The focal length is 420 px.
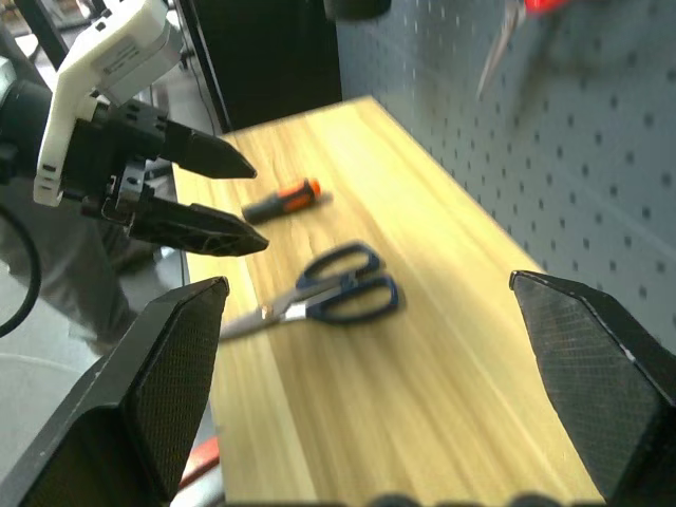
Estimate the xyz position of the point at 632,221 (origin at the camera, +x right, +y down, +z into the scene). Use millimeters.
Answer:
(179, -19, 245)

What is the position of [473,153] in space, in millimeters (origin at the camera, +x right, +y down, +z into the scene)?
(136, -96, 398)

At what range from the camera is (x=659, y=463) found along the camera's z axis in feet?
0.202

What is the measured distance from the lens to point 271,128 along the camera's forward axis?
1.811 ft

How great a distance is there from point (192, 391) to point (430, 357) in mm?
240

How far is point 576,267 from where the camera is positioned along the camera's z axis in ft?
0.986

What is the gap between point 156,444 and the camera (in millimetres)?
67

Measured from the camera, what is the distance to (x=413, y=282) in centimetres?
34.4

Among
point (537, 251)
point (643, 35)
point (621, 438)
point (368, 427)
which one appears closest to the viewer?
point (621, 438)

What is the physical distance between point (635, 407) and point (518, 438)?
0.718 ft

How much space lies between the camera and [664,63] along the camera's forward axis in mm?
203

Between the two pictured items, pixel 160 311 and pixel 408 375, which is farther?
pixel 408 375

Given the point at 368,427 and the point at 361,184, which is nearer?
the point at 368,427

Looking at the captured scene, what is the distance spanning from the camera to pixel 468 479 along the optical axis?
0.241 m

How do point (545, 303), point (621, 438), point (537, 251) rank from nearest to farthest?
point (621, 438) → point (545, 303) → point (537, 251)

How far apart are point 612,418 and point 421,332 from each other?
24.5 centimetres

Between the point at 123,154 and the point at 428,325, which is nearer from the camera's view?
the point at 123,154

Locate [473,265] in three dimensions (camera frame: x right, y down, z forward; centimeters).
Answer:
(11.7, 1.0, 34.6)

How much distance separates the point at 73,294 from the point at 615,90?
1.027m

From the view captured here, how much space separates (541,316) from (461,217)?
1.012 ft

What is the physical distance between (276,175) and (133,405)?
0.432 m

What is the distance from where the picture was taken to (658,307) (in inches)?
9.75

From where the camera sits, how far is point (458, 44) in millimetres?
374
